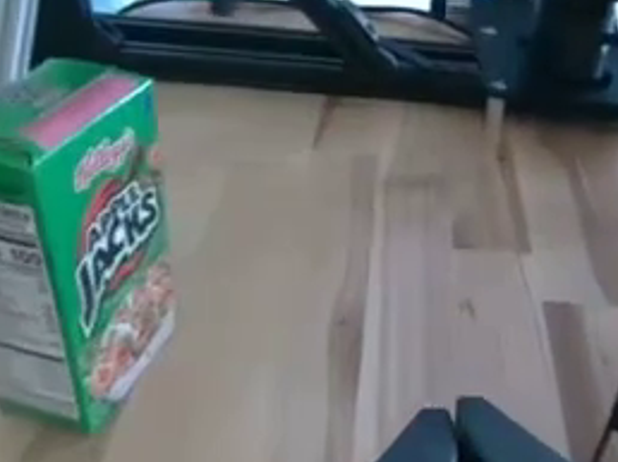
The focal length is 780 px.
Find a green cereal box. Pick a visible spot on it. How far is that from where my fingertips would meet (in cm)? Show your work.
Where the fingertips would meet: pixel (458, 429), depth ≈ 10.9 cm
Green cereal box: pixel (41, 161), depth ≈ 23.4 cm
Ahead = object depth - fingertip depth = 23.4 - 10.9 = 12.5 cm
Right of the fingertips ≈ -11.3 cm
Down from the fingertips ≈ -5.9 cm
Distance = sqrt(ahead^2 + right^2 + down^2) = sqrt(12.5^2 + (-11.3)^2 + (-5.9)^2) = 17.9 cm
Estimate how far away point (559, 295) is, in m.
0.398
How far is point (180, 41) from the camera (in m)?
0.594
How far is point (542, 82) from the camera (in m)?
0.552
